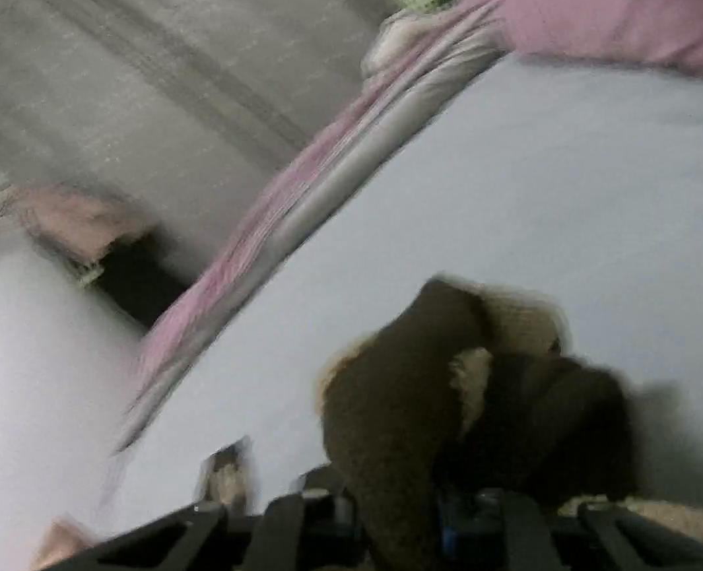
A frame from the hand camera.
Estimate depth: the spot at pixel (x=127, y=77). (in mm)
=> ~2242 mm
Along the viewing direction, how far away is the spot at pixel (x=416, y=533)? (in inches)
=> ~3.6 in
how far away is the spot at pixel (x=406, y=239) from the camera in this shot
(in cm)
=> ~61.6 cm
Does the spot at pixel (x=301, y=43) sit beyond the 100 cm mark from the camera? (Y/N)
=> Y
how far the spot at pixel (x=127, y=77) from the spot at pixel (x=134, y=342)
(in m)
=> ~1.484 m
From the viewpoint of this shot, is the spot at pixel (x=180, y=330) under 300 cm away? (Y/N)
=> Y
